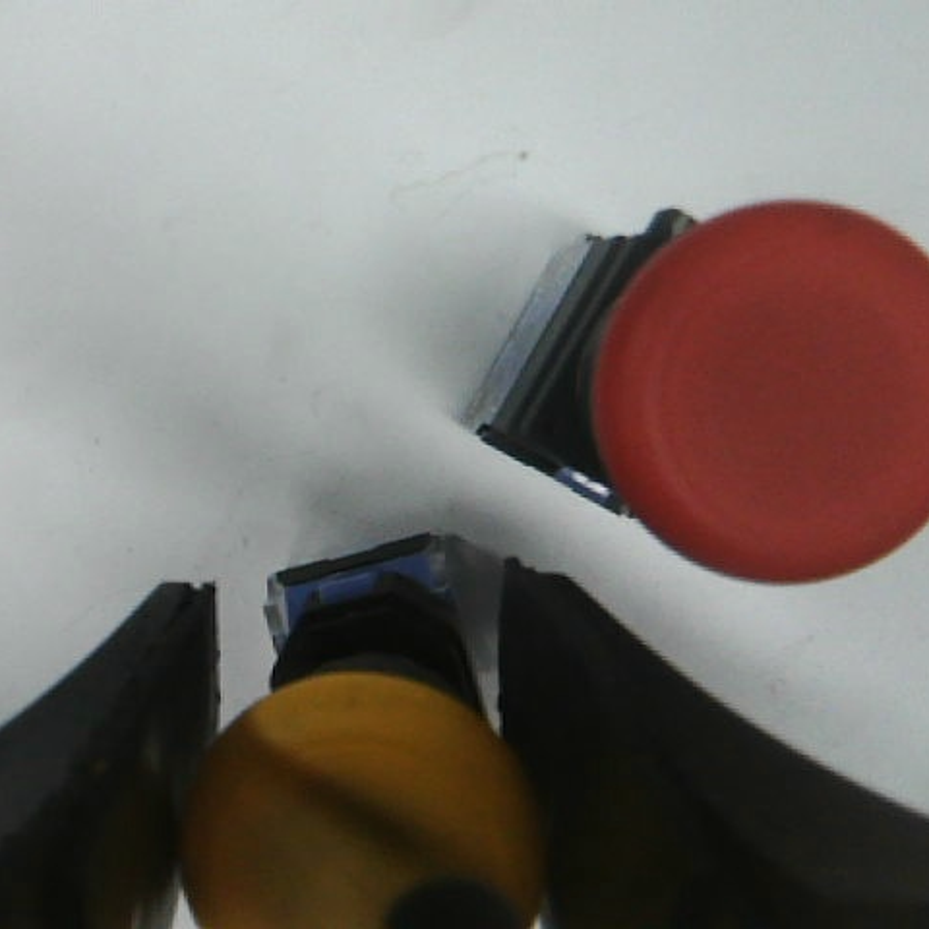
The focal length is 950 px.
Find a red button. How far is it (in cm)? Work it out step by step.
Pixel: (784, 376)
Edge pixels: (781, 202), (781, 579)
Apparent span = 579 - 202 = 377 px
Real span: about 3.8 cm
Depth = focal length * real span / apparent span = 950 * 3.8 / 377 = 9.6 cm
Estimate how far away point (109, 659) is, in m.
0.098
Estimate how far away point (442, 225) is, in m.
0.168
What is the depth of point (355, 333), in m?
0.168
